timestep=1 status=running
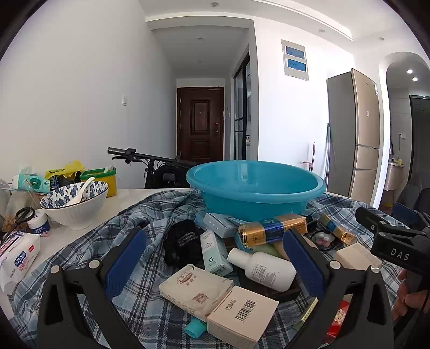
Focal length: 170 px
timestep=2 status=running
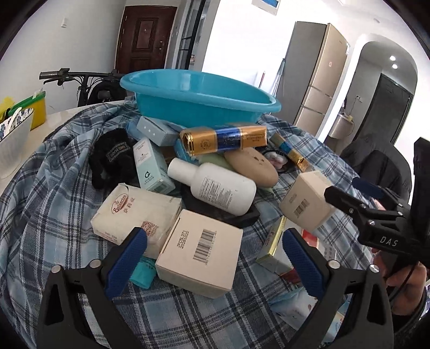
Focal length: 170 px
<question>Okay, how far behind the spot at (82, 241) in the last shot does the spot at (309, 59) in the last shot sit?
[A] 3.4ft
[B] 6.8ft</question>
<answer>[A]</answer>
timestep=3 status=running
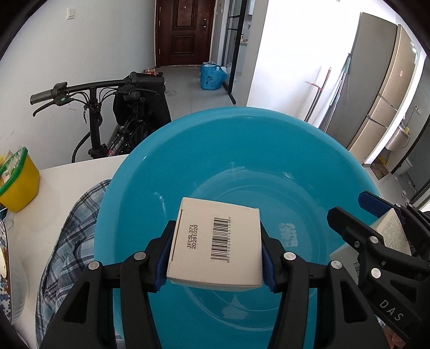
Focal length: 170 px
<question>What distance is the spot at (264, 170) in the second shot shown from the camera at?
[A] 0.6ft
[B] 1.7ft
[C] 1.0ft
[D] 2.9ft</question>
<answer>[A]</answer>
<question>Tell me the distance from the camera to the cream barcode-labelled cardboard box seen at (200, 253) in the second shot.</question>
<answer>0.3ft</answer>
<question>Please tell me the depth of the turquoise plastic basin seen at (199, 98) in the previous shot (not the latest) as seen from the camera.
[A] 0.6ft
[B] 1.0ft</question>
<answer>[A]</answer>
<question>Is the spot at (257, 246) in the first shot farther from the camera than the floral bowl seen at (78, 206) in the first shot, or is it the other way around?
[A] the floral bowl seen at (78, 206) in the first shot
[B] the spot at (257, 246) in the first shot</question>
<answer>[A]</answer>
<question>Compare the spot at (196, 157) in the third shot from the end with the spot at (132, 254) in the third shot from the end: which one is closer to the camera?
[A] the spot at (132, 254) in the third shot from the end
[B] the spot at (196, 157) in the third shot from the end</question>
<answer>[A]</answer>
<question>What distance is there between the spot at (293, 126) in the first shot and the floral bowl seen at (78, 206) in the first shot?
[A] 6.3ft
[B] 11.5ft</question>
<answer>[A]</answer>
